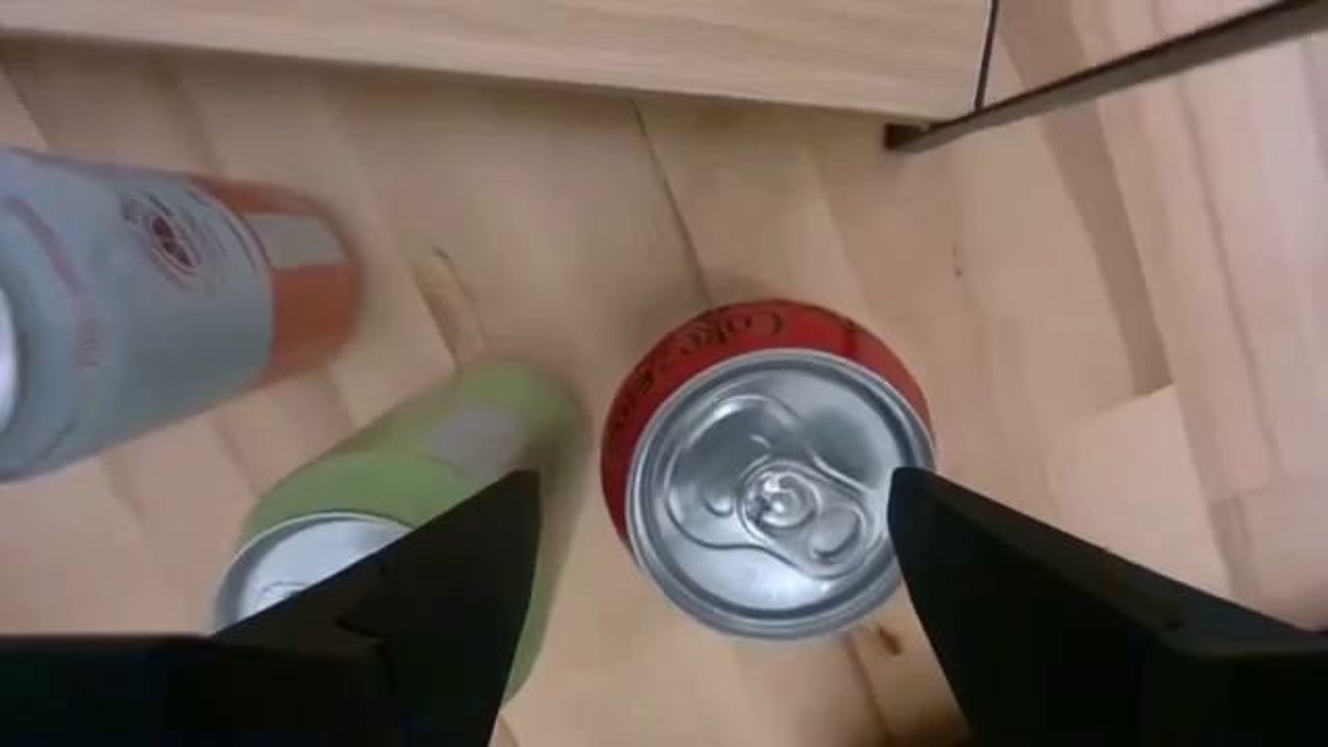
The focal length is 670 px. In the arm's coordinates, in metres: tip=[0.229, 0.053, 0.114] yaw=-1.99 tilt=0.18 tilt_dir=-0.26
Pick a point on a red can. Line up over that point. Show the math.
Red can: pixel (772, 482)
Spot straight below the gripper: (719, 466)
Gap right in the picture: about 0.009 m
Gap up in the picture: about -0.004 m
Picture right, in the arm's axes = (cos(yaw), sin(yaw)) = (cos(-1.99), sin(-1.99)) = (-0.407, -0.913)
Picture up, in the arm's axes = (-sin(yaw), cos(yaw)) = (0.913, -0.407)
Move = gap right * picture right + gap up * picture up = 0.009 * (-0.407, -0.913) + (-0.004) * (0.913, -0.407) = (-0.007, -0.007) m
Target = tip + move = (0.229, 0.053) + (-0.007, -0.007) = (0.222, 0.046) m
Distance to move = sqrt((-0.007)^2 + (-0.007)^2) = 0.010 m
Lined up already (within 0.02 m)? 0.010 < 0.02, so yes
